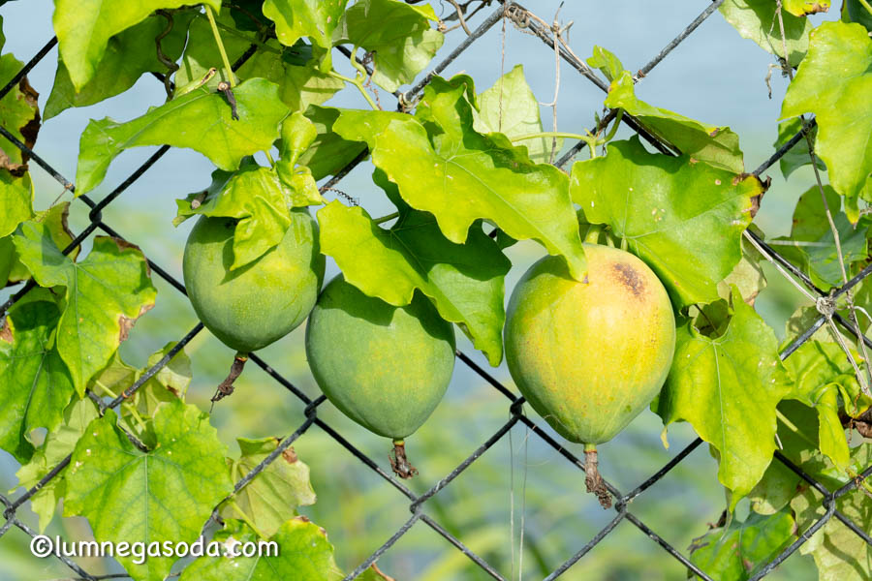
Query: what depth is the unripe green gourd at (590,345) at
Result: Approx. 0.446 meters.
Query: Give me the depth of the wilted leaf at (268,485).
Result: Approx. 0.572 meters.
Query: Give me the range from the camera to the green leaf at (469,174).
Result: Approx. 0.458 meters.
